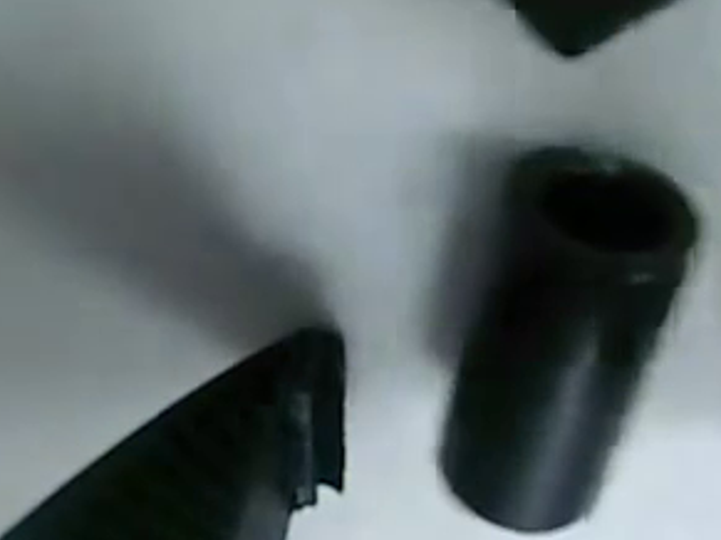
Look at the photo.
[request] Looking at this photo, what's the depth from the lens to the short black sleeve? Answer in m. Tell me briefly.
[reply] Looks like 0.094 meters.
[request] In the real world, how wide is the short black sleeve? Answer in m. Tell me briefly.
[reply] About 0.016 meters.
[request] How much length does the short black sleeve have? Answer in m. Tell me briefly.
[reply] Roughly 0.037 meters.
